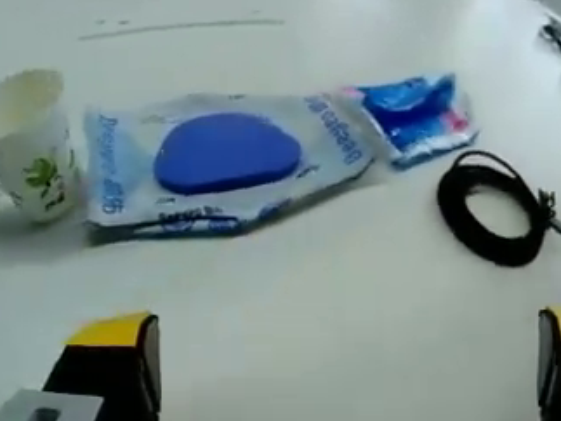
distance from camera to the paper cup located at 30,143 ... 7 inches
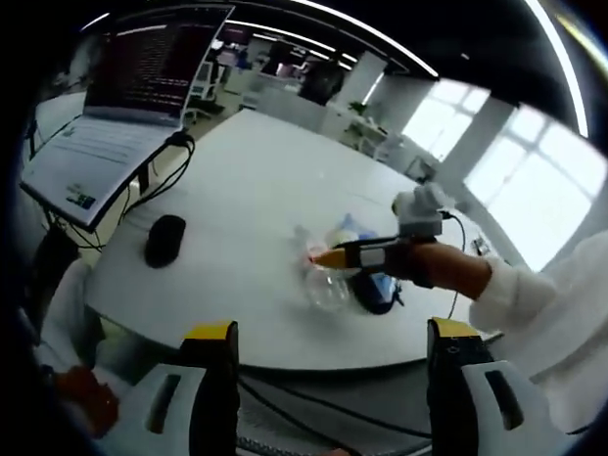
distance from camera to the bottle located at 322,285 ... 15 inches
